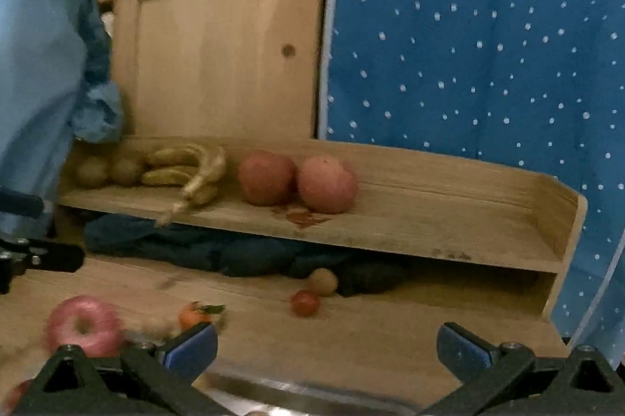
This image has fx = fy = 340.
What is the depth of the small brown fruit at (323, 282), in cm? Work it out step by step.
True span ~ 3.1 cm
Opposite edges: (310, 275), (336, 290)
Apparent span = sqrt((336 - 310)**2 + (290 - 275)**2) = 30 px
Distance = focal length * true span / apparent span = 340 * 3.1 / 30 = 35.1 cm
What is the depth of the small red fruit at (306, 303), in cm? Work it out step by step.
True span ~ 2.8 cm
Opposite edges: (290, 303), (319, 303)
Apparent span = 319 - 290 = 29 px
Distance = focal length * true span / apparent span = 340 * 2.8 / 29 = 32.8 cm
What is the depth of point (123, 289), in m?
0.327
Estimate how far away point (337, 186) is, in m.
0.354
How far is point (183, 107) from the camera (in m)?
0.441
